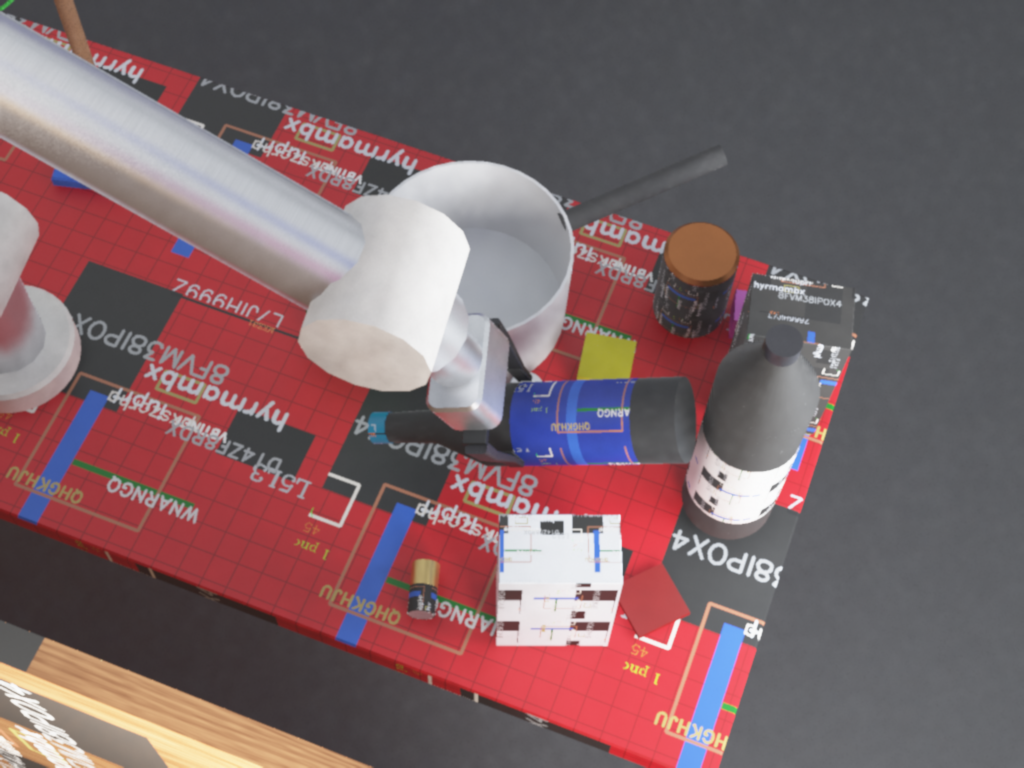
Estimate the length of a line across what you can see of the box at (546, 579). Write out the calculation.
Real span ≈ 10.3 cm
Edges: (496, 579), (621, 579)
Span in the image = 621 - 496 = 125 px
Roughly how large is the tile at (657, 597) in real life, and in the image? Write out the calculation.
Real span ≈ 5.4 cm
Edges: (625, 613), (676, 588)
Span in the image = √((676 - 625)² + (613 - 588)²) = 57 px
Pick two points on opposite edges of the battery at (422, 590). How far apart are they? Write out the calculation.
Real span ≈ 5.5 cm
Edges: (420, 618), (426, 559)
Span in the image = √((426 - 420)² + (618 - 559)²) = 59 px
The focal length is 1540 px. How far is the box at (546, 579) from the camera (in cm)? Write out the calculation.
Distance from the camera = focal length · real span / span in the image = 1540 · 10.3 / 125 = 126.9 cm
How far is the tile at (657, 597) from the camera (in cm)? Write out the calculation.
Distance from the camera = focal length · real span / span in the image = 1540 · 5.4 / 57 = 145.9 cm
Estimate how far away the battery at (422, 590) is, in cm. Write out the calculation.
Distance from the camera = focal length · real span / span in the image = 1540 · 5.5 / 59 = 143.6 cm
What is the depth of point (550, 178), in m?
2.388
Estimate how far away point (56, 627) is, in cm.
203.7
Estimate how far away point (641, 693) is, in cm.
139.8
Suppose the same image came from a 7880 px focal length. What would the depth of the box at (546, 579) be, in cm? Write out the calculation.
Distance from the camera = focal length · real span / span in the image = 7880 · 10.3 / 125 = 649.3 cm
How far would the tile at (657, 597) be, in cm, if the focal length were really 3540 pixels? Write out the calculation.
Distance from the camera = focal length · real span / span in the image = 3540 · 5.4 / 57 = 335.4 cm
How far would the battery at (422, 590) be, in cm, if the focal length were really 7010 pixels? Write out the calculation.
Distance from the camera = focal length · real span / span in the image = 7010 · 5.5 / 59 = 653.5 cm
